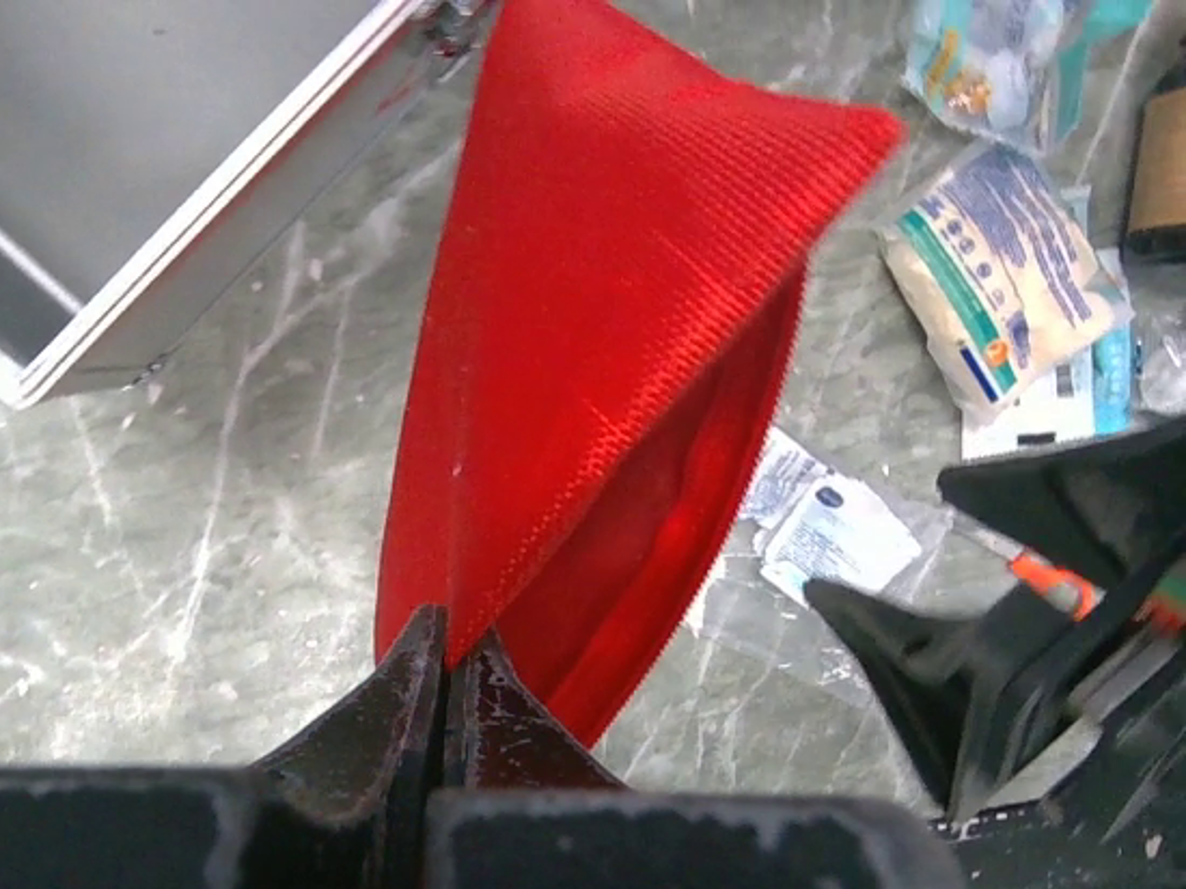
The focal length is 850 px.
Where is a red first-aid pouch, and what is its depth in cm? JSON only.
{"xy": [647, 199], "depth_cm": 9.7}
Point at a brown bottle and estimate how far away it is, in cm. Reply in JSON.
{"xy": [1150, 199], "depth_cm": 32.3}
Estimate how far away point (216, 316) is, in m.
0.280
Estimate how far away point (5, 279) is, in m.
0.254
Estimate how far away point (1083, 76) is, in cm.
32.5
